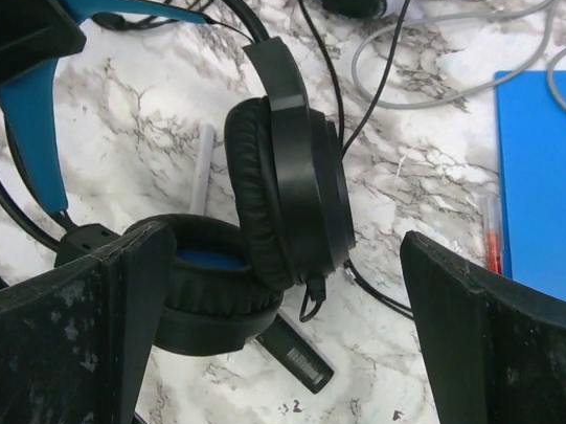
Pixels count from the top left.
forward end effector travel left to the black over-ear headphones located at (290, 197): 4.3 cm
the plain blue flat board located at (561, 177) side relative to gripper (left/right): right
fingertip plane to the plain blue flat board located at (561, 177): 13.6 cm
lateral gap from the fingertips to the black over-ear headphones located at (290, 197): right 0.3 cm
